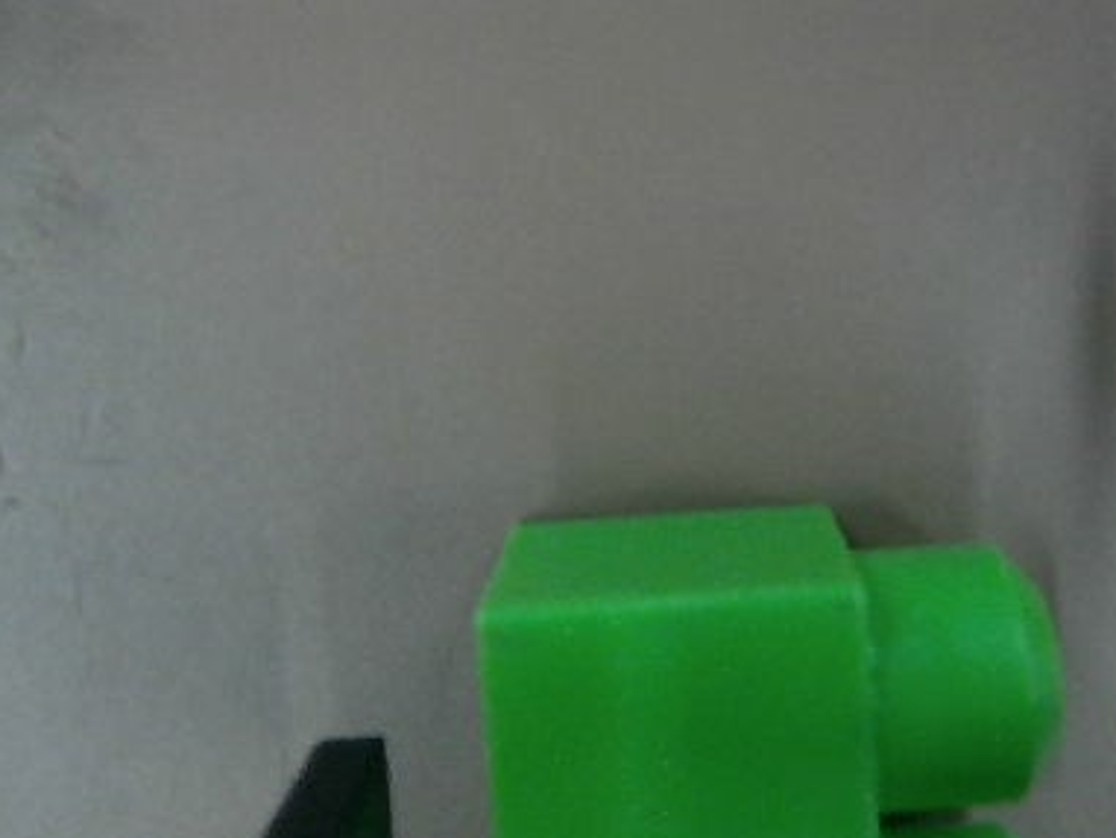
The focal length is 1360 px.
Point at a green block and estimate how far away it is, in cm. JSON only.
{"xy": [727, 690], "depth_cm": 13.0}
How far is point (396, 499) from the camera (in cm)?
16.2
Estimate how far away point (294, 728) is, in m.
0.164
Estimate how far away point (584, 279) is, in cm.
16.0
